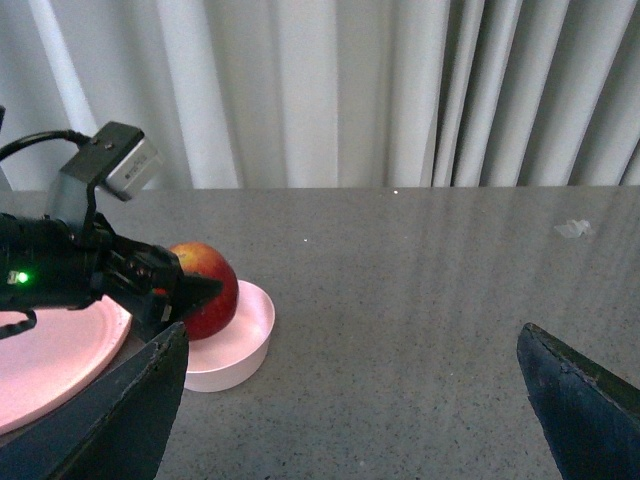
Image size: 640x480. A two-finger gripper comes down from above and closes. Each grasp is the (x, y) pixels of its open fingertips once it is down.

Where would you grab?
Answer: [[204, 367], [248, 406]]

